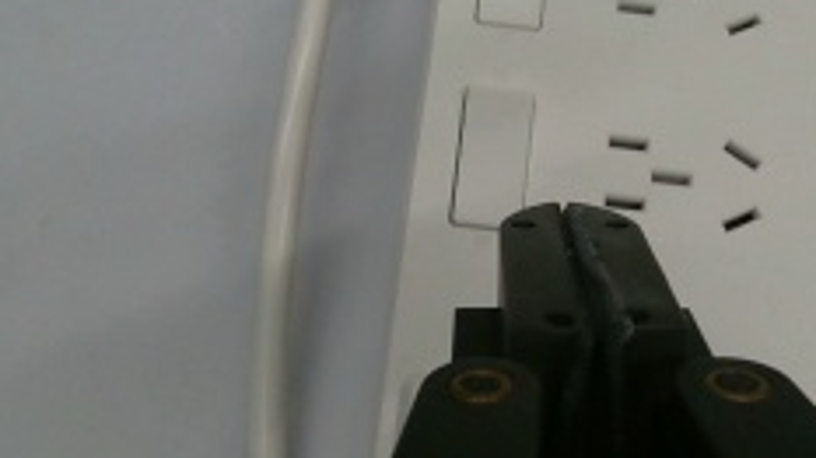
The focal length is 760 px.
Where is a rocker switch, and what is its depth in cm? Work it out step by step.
Location: (492, 159)
Endpoints: (456, 155), (526, 163)
Span in the image = sqrt((526 - 456)^2 + (163 - 155)^2) = 70 px
True span ≈ 1.4 cm
Distance = focal length * true span / span in the image = 760 * 1.4 / 70 = 15.2 cm
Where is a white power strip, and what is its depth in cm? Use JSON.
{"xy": [646, 106], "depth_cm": 15.6}
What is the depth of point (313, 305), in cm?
16.4
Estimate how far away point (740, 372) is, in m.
0.08
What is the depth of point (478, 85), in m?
0.15
